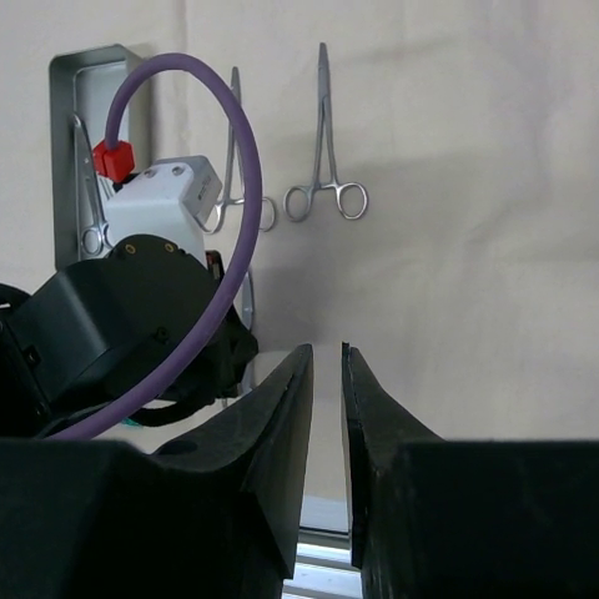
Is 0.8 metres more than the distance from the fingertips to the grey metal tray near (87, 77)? Yes.
